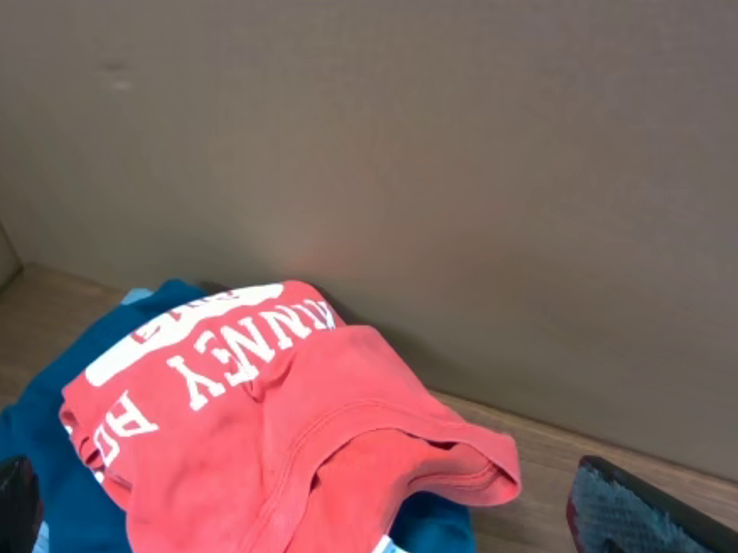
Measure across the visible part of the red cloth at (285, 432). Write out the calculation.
True size ≈ 17.4 cm
Endpoints: (128, 514), (408, 370)
Size in pixels = √((408 - 128)² + (514 - 370)²) = 315 px
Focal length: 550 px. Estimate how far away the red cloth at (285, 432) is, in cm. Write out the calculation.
Distance = focal length × true size / size in pixels = 550 × 17.4 / 315 = 30.4 cm
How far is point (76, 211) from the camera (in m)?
0.460
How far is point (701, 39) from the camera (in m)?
0.218
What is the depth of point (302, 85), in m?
0.295
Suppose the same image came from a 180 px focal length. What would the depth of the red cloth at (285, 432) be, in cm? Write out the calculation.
Distance = focal length × true size / size in pixels = 180 × 17.4 / 315 = 9.9 cm
